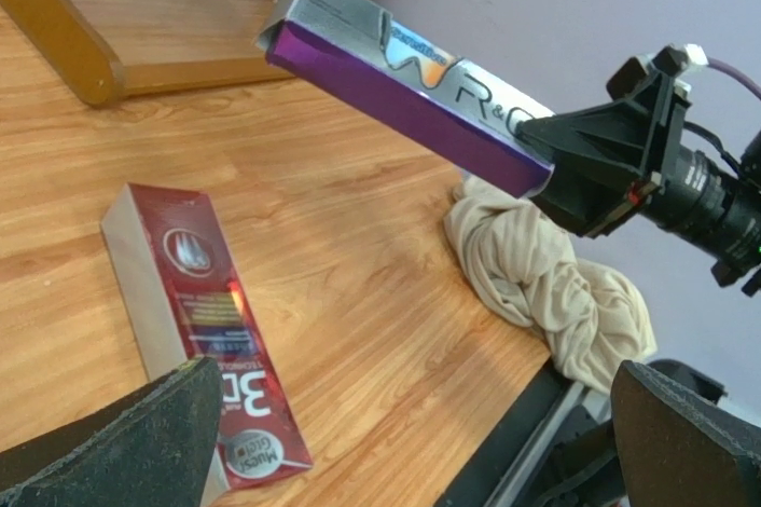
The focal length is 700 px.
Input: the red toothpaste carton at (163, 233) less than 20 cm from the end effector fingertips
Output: Nope
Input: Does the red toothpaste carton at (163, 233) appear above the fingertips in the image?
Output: Yep
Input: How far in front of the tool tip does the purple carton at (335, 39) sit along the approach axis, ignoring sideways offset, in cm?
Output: 28.8 cm
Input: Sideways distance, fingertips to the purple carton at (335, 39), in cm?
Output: 5.0 cm left
